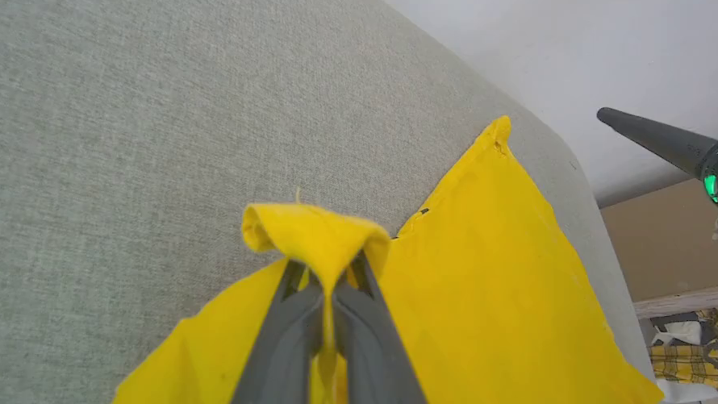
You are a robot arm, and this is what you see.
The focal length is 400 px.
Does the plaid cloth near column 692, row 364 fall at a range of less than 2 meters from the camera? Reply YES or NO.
YES

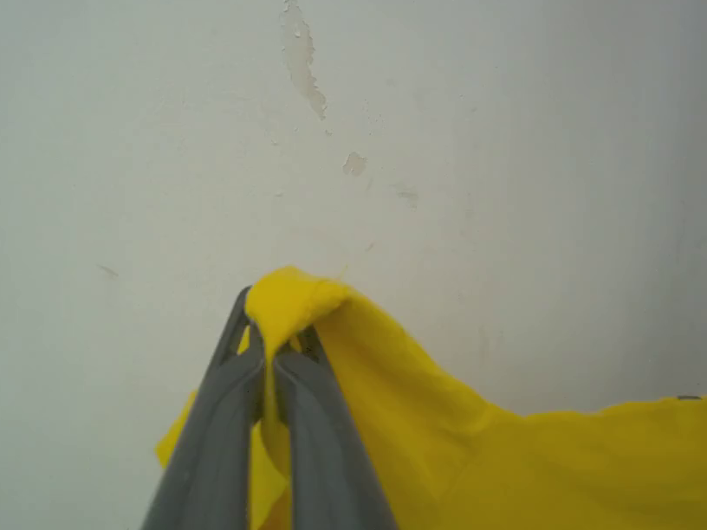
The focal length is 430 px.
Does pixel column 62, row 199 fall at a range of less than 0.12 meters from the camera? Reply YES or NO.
NO

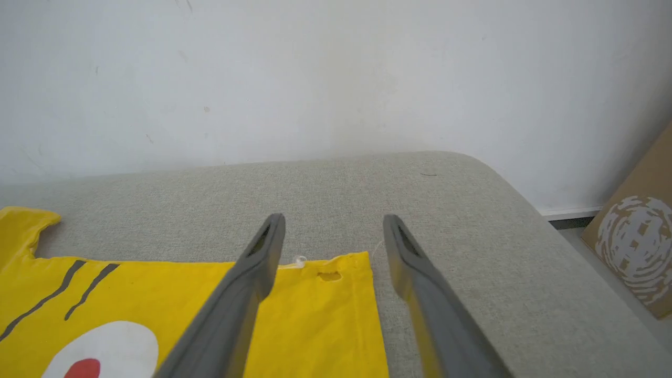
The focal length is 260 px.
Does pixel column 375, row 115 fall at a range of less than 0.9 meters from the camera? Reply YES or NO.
YES

